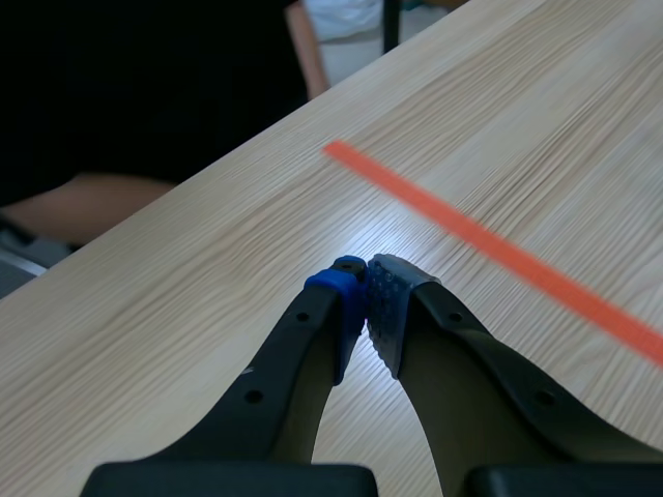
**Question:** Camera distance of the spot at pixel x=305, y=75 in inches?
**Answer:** 22.9

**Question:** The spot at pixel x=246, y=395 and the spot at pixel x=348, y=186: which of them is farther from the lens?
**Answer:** spot at pixel x=348, y=186

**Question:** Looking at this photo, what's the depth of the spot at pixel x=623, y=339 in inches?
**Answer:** 9.4

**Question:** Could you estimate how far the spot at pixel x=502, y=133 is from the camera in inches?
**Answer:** 13.8

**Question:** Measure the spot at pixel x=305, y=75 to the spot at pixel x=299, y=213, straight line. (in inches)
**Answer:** 13.5

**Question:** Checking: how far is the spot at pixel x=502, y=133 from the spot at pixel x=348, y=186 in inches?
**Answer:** 5.7

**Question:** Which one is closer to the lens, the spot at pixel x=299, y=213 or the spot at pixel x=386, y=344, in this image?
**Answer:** spot at pixel x=386, y=344

